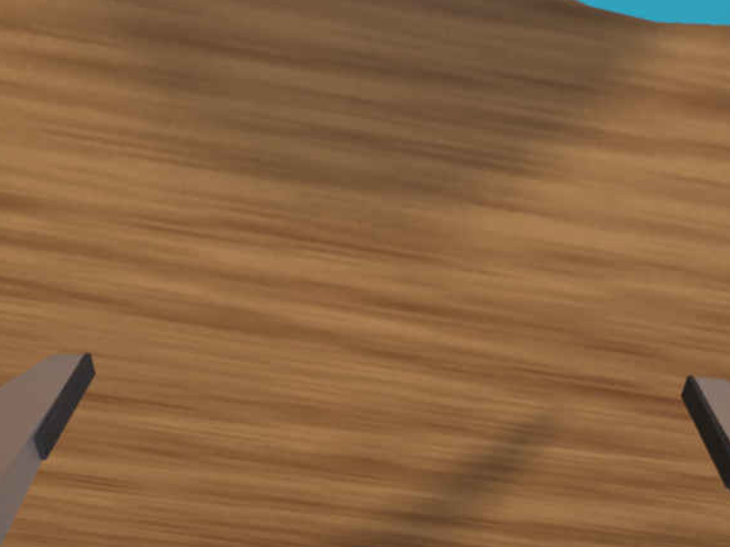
Query: The surface at [307, 426] or the surface at [10, 170], farther from camera?
Result: surface at [307, 426]
Query: Say the depth of the surface at [390, 271]. In centimeters, please. Roughly is fine. Digits only.
Result: 14
Query: How much deeper does the surface at [421, 402] sit in the image than the surface at [151, 37]? In centimeters, please. Roughly is fine. Digits only.
Result: 4
Query: Looking at this photo, what's the depth of the surface at [416, 248]? In centimeters, please. Roughly is fine. Digits only.
Result: 14
Query: what is distance of the surface at [314, 190] to the camera
In centimeters, please. Roughly is fine. Digits only.
Result: 13
Query: distance from the surface at [421, 402] to the surface at [151, 37]? In centimeters, please. Roughly is fine. Digits only.
Result: 9
Query: What's the as-the-crow-flies distance from the surface at [307, 426] to the surface at [390, 271]? In centimeters, please. Roughly is fine. Digits only.
Result: 4
